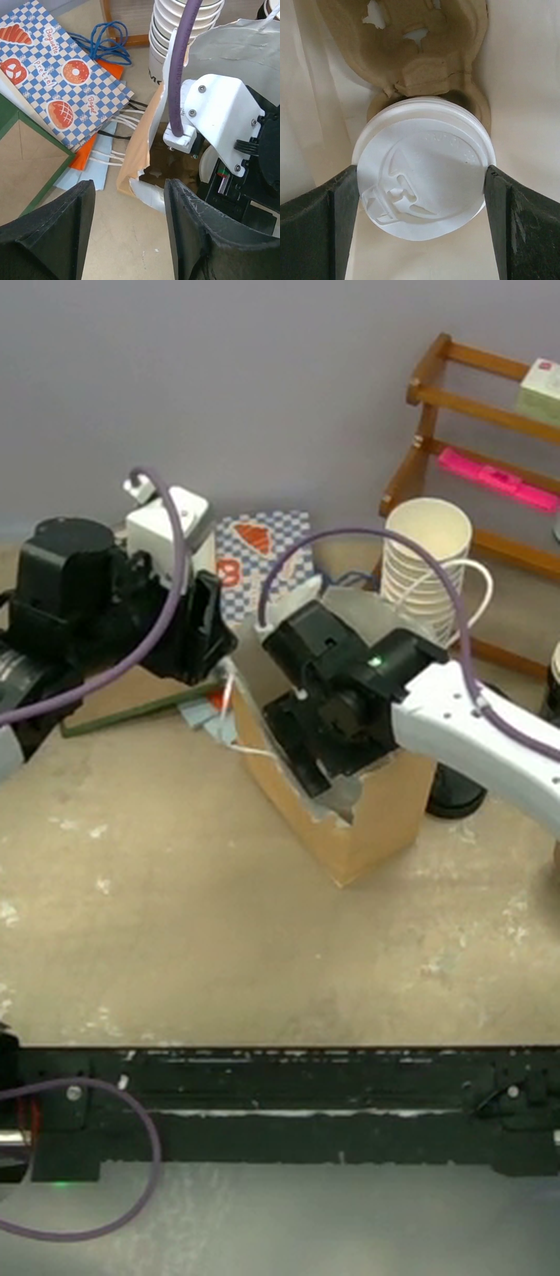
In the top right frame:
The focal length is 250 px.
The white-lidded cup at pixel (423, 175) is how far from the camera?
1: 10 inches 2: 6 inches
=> 2: 6 inches
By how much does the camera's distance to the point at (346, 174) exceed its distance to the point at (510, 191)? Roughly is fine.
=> 1 inch
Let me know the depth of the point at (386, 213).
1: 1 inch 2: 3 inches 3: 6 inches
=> 3: 6 inches
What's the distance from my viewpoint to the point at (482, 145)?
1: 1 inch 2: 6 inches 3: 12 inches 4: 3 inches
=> 2: 6 inches
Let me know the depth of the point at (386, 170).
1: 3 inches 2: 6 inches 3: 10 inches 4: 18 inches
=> 2: 6 inches
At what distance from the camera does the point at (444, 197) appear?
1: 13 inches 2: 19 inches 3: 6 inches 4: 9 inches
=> 3: 6 inches
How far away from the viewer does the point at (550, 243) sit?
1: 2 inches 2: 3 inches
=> 2: 3 inches
